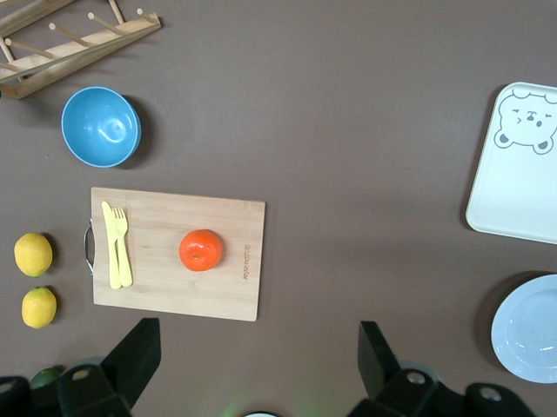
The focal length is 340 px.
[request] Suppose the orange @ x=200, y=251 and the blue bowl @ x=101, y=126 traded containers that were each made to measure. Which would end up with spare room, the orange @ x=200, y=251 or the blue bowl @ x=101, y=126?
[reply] the orange
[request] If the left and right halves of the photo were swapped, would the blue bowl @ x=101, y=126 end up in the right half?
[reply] yes
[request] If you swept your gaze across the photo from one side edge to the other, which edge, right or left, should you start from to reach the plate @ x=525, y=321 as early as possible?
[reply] right
